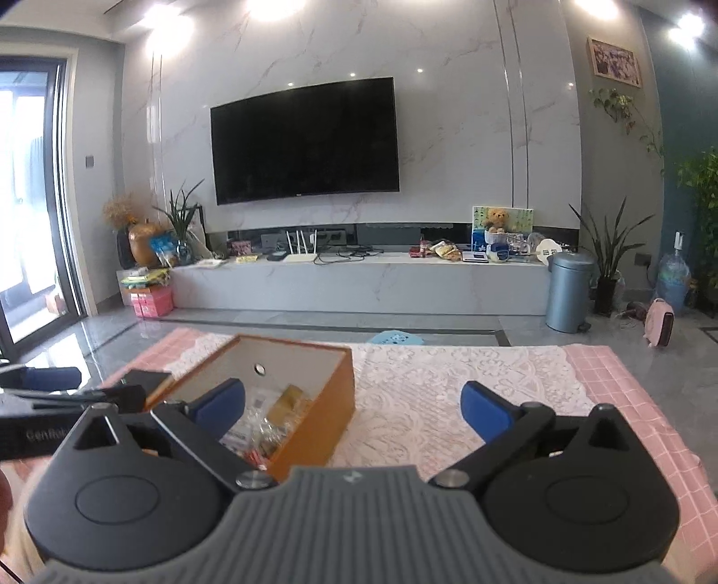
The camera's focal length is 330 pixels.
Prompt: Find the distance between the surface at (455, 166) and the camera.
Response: 1.83 m

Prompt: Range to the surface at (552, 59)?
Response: 1.42 m

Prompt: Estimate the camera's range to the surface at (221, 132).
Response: 1.90 m

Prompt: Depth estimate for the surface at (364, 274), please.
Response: 1.91 m

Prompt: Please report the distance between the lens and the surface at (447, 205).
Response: 1.94 m

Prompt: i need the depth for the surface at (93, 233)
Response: 2.15 m

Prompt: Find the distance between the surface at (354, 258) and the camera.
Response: 1.97 m

